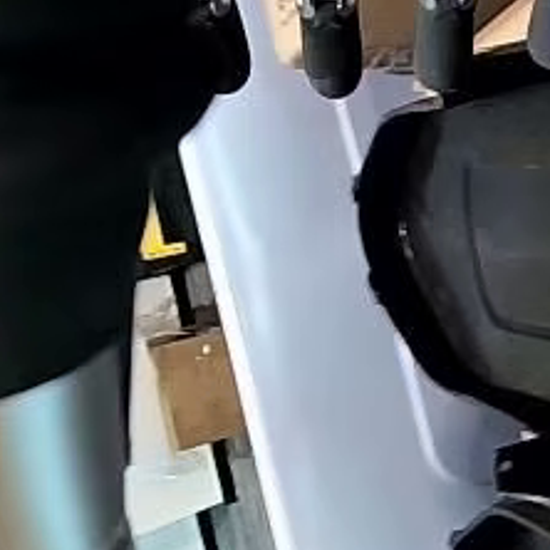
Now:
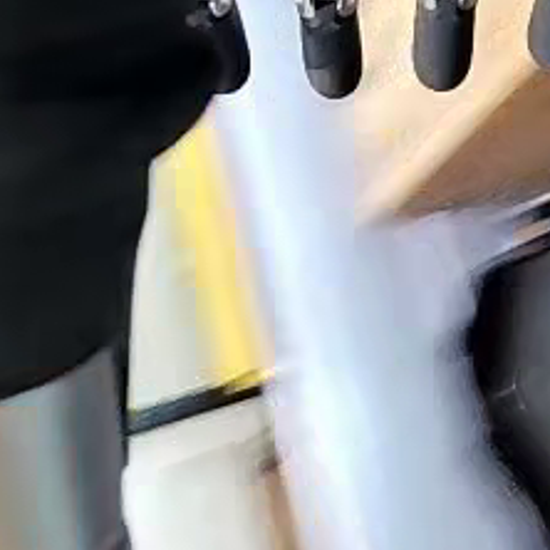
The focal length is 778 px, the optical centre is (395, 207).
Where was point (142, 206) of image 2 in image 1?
on the gripper
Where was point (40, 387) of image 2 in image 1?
on the gripper
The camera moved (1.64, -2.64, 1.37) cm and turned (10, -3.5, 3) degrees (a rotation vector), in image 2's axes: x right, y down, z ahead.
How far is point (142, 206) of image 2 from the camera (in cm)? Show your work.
In image 1: it moves with the camera, so can't triangulate
Depth ≈ 6.4 cm
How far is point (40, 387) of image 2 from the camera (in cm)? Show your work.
In image 1: it moves with the camera, so can't triangulate
Depth ≈ 6.0 cm
